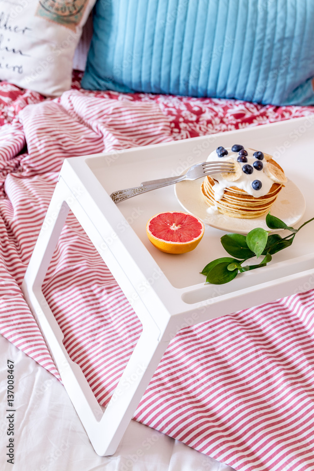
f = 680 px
the halved grapefruit @ column 174, row 231 width across = 3 inches
viewer distance to the metal fork @ column 171, row 180 = 44 inches
length estimate for the metal fork @ column 171, row 180 = 8 inches
measured depth of the white plate @ column 279, row 208 = 44 inches
the tray leg @ column 68, row 369 camera distance = 43 inches
the white plate @ column 279, row 208 maximum length = 8 inches
